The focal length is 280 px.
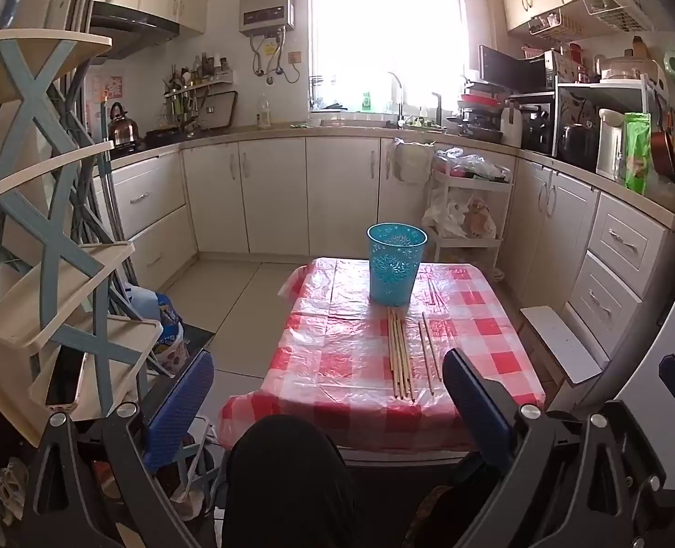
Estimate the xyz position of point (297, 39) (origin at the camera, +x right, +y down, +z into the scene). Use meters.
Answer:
(-0.252, -1.583, 1.416)

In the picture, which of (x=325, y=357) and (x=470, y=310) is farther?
(x=470, y=310)

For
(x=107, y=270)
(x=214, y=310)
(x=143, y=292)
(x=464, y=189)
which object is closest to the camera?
(x=107, y=270)

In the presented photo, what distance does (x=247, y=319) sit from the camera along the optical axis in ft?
4.075

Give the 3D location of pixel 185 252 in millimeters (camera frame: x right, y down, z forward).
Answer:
(-925, -129, 1552)

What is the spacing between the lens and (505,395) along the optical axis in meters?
0.076

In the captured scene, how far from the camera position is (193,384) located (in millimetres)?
91

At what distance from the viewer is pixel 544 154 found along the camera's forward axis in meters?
1.084

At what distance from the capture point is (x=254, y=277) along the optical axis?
1553 mm

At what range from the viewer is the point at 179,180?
1.401 m

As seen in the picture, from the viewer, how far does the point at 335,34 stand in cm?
146.2

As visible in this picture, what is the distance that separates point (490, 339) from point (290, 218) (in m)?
1.235

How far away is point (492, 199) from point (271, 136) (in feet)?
3.882

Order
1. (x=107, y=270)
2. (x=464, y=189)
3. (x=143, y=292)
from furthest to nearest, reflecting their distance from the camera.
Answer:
(x=464, y=189) > (x=143, y=292) > (x=107, y=270)

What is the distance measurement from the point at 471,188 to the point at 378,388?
987 mm

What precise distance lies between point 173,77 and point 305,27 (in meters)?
0.980

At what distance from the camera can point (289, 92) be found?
5.304 ft

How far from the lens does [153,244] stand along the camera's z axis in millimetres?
1233

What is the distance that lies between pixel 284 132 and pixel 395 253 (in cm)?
105.9

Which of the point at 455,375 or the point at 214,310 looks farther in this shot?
the point at 214,310

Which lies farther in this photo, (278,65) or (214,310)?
(278,65)

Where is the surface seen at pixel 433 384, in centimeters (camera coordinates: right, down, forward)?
(16.3, 18.6, 43.4)

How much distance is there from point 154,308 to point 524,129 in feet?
6.477
